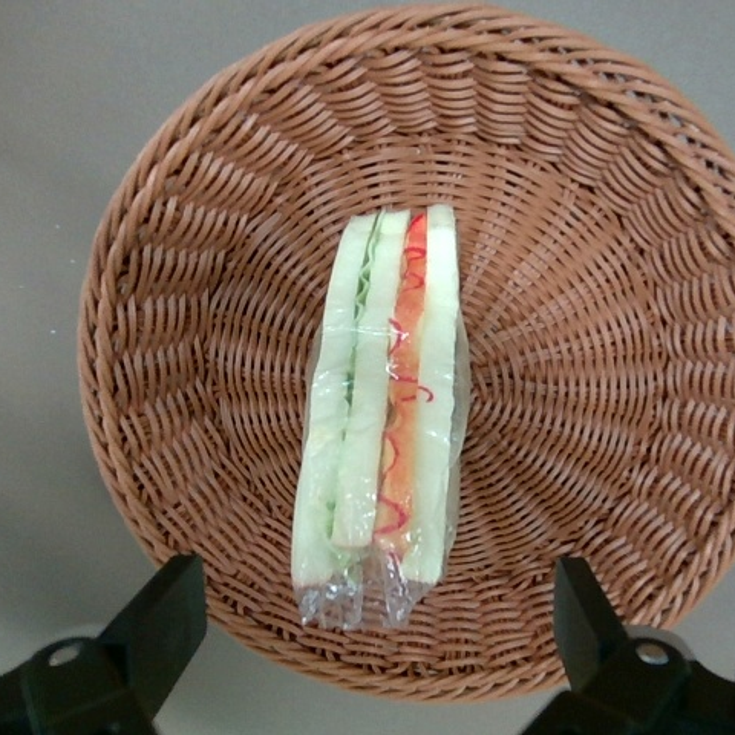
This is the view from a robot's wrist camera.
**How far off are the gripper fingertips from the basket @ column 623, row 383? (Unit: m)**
Approx. 0.159 meters

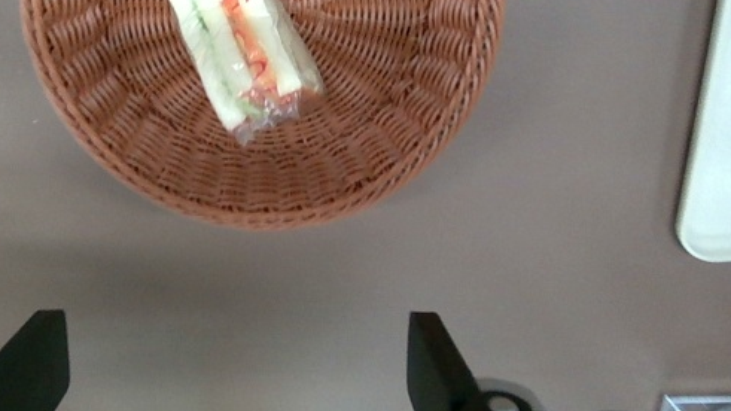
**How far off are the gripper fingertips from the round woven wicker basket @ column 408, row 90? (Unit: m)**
Approx. 0.269 meters

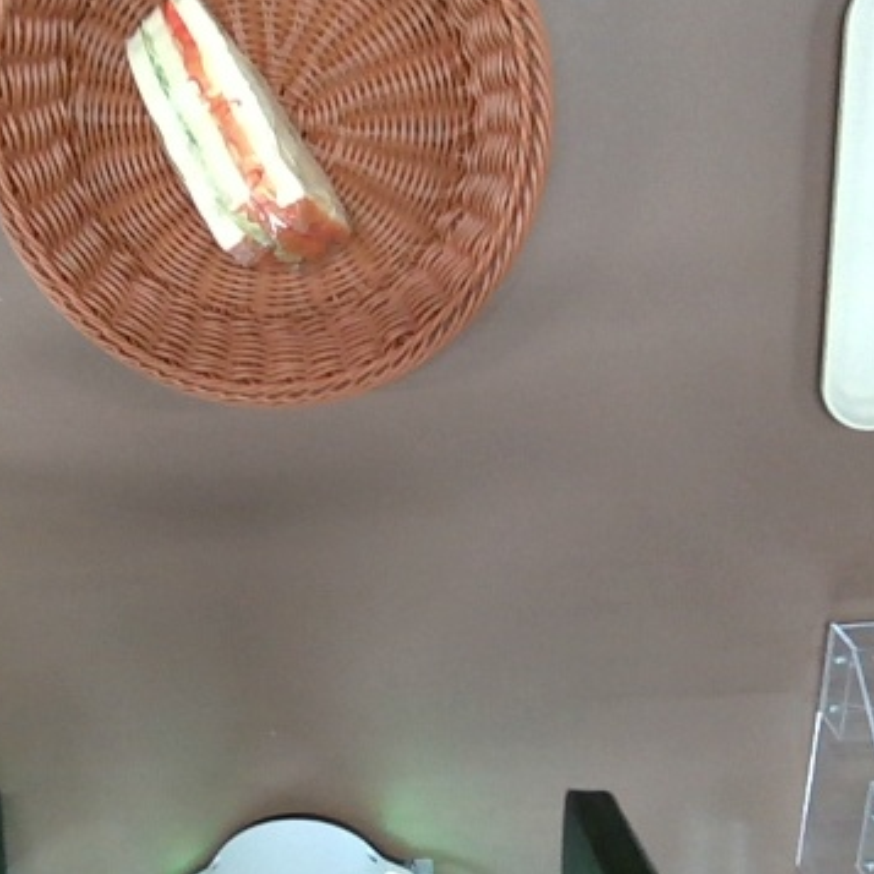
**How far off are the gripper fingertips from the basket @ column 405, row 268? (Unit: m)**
Approx. 0.427 meters

